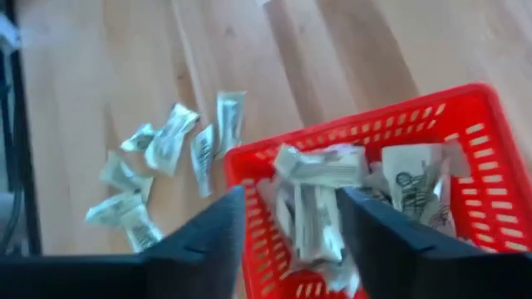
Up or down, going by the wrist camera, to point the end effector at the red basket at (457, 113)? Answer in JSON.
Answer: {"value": "up"}
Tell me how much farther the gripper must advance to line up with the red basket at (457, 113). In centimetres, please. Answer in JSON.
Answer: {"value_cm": 5.3}
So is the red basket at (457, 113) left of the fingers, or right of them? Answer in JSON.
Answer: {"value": "right"}
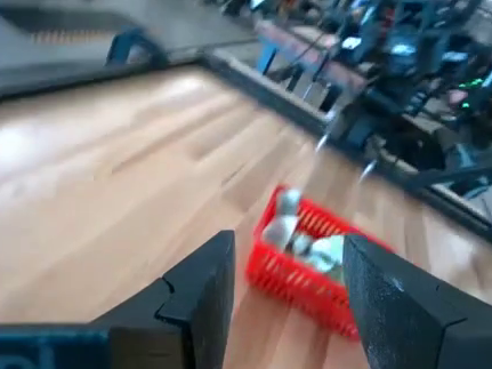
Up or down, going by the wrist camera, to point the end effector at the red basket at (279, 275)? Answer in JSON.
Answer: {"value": "down"}
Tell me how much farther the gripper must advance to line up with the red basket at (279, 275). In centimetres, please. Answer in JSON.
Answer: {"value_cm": 18.9}
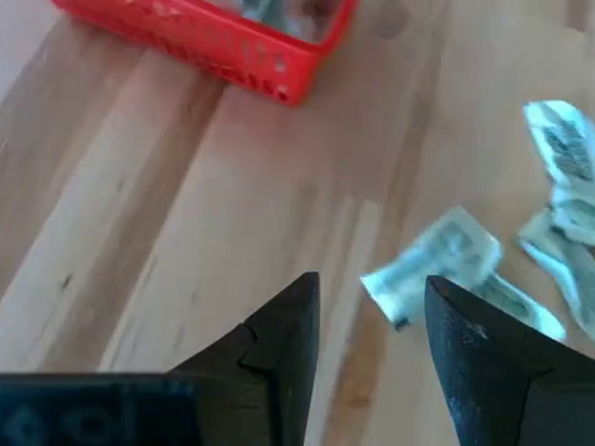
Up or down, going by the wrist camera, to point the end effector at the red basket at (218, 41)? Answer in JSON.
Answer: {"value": "up"}
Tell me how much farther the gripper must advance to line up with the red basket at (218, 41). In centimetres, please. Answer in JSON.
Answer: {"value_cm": 7.2}
